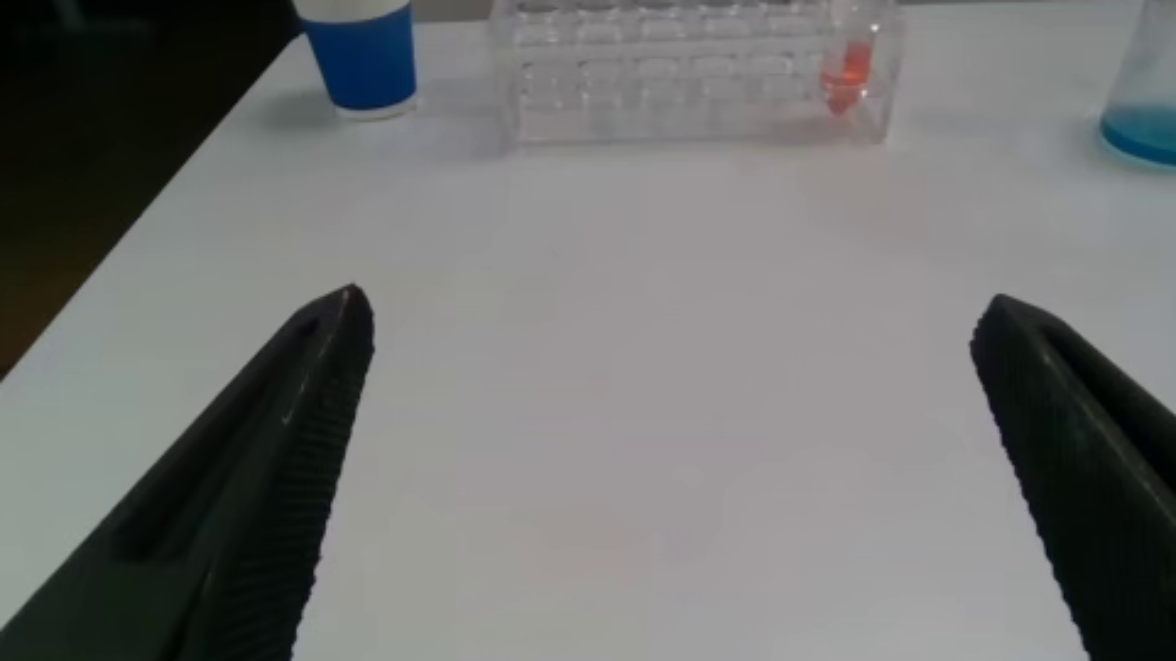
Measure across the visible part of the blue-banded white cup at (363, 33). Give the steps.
Physical size: about 6.2 cm
Edges: (309, 37), (409, 31)
Size in pixels = sqrt((409 - 309)^2 + (37 - 31)^2) = 100 px
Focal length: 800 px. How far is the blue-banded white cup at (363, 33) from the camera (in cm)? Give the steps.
Distance from the camera = focal length * physical size / size in pixels = 800 * 6.2 / 100 = 49.6 cm
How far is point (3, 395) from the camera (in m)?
0.339
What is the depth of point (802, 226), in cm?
41.5
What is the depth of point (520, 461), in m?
0.299
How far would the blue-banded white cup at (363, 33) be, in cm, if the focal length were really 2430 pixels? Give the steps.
Distance from the camera = focal length * physical size / size in pixels = 2430 * 6.2 / 100 = 150.7 cm
